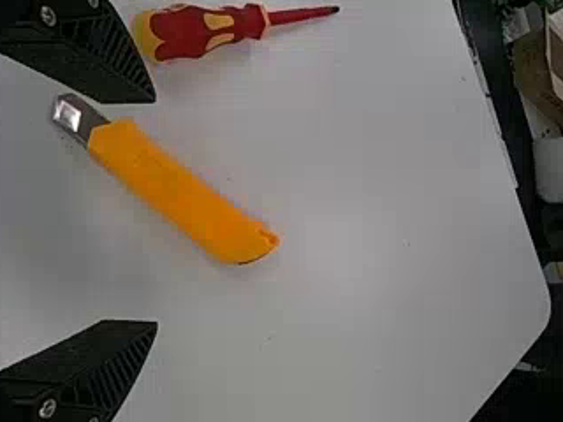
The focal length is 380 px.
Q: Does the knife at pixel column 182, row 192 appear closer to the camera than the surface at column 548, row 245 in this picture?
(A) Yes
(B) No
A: (A) Yes
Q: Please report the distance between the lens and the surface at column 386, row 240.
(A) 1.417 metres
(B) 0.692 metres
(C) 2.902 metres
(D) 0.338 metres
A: (D) 0.338 metres
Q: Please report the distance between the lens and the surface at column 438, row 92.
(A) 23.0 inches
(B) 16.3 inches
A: (B) 16.3 inches
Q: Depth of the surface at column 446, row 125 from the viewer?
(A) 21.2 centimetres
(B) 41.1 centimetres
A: (B) 41.1 centimetres
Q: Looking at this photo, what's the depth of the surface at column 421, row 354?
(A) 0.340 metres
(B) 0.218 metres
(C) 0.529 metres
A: (A) 0.340 metres
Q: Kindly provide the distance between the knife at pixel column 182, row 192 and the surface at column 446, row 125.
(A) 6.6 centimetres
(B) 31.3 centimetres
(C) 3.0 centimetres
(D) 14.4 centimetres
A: (B) 31.3 centimetres
